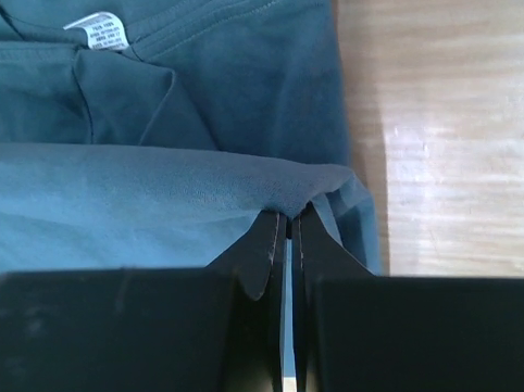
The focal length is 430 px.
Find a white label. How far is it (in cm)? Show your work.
Location: (104, 28)
Edge pixels: (96, 13), (96, 49)
Span in pixels = 49 - 13 = 36 px
Actual span ≈ 1.8 cm
Distance from the camera = focal length · actual span / span in pixels = 430 · 1.8 / 36 = 21.5 cm
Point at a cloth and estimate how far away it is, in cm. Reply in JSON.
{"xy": [140, 154], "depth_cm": 17.0}
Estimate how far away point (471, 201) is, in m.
0.209
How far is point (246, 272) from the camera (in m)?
0.080
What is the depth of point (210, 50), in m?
0.207
